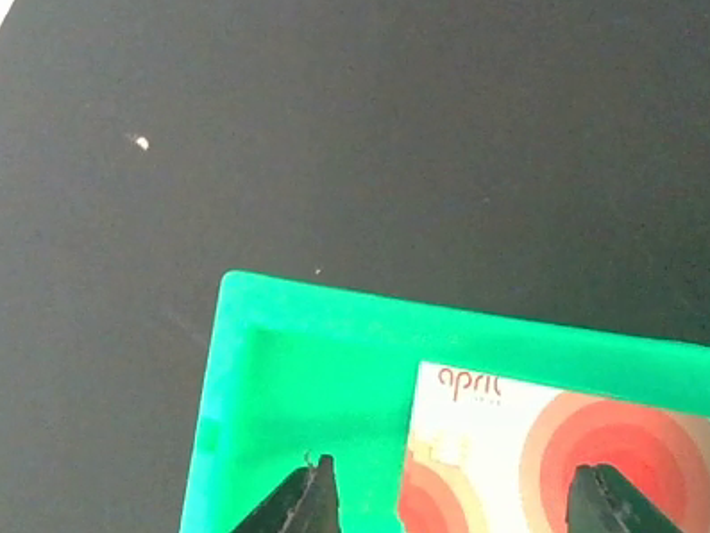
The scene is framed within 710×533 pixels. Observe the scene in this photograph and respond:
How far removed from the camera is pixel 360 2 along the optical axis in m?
0.248

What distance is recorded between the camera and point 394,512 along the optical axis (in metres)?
0.199

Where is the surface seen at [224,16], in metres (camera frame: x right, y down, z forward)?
(-0.052, -0.101, 0.289)

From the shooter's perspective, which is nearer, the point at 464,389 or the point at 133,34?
the point at 464,389

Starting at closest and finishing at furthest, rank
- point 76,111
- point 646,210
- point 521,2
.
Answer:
point 646,210, point 521,2, point 76,111

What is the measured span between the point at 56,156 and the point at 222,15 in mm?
114

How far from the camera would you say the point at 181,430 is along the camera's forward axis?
27.1 cm

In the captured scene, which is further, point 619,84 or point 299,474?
point 619,84

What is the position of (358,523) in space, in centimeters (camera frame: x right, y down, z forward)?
(0.1, 6.8, 18.8)

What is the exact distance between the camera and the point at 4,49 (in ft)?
1.263

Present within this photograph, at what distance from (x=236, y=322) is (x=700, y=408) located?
0.095 m

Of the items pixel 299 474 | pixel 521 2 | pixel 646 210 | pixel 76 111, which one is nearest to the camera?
pixel 299 474

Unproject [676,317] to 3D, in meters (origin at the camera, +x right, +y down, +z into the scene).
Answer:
(0.082, 0.013, 0.171)

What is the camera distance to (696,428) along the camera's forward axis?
156 millimetres

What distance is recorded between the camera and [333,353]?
0.173 metres

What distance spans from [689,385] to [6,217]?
0.343 m

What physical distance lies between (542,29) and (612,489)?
0.531 ft

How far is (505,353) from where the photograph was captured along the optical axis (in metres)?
0.122

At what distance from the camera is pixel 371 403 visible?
18.7 centimetres

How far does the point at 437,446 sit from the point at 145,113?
19.8 cm

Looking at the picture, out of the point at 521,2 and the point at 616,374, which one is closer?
the point at 616,374

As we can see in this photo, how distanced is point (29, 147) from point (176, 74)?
103mm

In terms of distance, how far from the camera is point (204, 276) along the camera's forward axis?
27.5 centimetres
